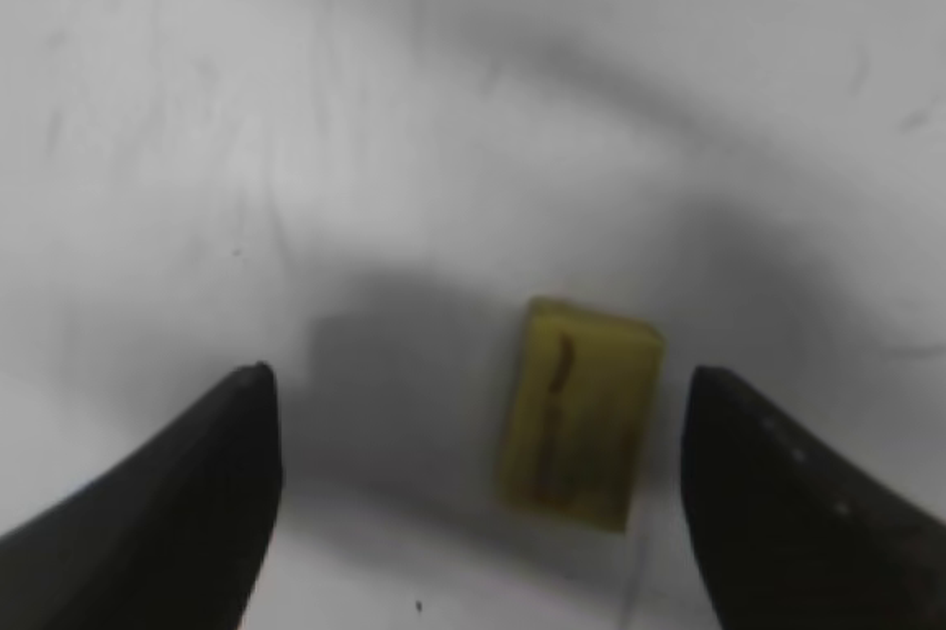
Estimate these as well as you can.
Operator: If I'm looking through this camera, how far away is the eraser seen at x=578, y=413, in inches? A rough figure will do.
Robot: 5 inches
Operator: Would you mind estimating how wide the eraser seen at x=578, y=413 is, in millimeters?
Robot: 22 millimeters
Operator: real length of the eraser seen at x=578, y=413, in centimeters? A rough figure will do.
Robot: 3 centimeters
